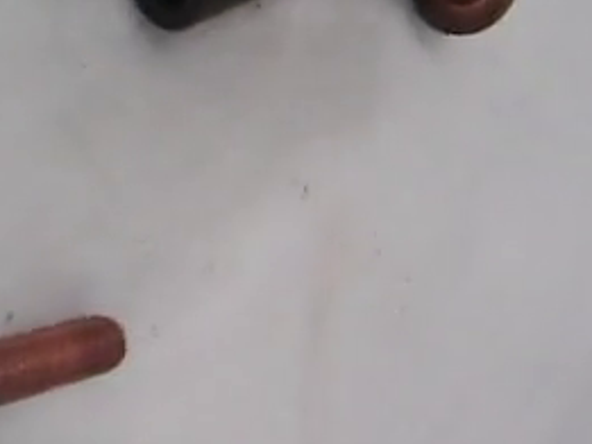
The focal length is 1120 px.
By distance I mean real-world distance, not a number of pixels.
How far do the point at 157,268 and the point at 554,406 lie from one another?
0.159 meters

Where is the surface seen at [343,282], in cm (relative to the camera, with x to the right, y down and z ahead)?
(1.0, 1.3, 24.2)

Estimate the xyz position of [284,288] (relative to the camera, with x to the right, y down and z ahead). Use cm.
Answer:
(-0.2, 1.4, 22.8)

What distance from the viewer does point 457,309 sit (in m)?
0.276

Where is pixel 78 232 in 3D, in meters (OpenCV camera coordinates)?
(-0.037, 0.002, 0.189)

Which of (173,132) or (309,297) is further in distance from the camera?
(309,297)

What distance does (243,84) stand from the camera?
20.9 centimetres

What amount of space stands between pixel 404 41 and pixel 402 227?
4.2cm

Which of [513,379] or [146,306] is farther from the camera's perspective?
[513,379]

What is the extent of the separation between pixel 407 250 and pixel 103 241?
0.283 ft

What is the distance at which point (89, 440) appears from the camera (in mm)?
200

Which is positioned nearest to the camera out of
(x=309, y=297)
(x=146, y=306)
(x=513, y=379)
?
(x=146, y=306)

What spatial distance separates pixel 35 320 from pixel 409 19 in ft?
0.344

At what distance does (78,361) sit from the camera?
0.184m

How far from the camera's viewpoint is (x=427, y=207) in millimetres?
258

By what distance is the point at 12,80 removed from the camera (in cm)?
17.4

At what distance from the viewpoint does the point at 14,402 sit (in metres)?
0.178

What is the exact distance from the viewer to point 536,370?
309 mm

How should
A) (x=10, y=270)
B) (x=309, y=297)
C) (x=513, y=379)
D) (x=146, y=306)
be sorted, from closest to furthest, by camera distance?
(x=10, y=270)
(x=146, y=306)
(x=309, y=297)
(x=513, y=379)

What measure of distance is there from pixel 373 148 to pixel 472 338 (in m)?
0.068

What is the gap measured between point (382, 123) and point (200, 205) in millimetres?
52

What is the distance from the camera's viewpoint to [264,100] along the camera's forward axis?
214mm

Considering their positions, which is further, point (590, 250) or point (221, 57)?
point (590, 250)
